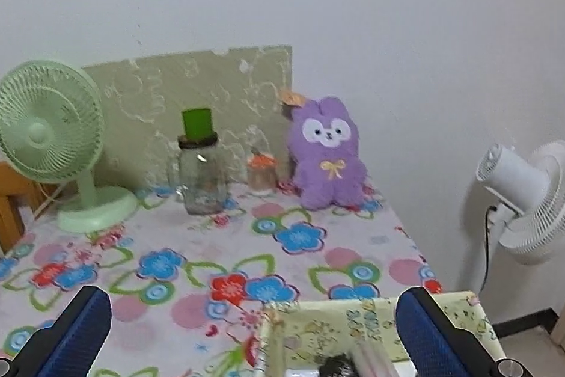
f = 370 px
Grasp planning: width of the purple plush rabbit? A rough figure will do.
The width of the purple plush rabbit is 12 cm.
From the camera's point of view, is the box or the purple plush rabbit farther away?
Of the purple plush rabbit and the box, the more remote from the camera is the purple plush rabbit.
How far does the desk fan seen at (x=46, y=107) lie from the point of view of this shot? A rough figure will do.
In this image, the depth of the desk fan seen at (x=46, y=107) is roughly 50 cm.
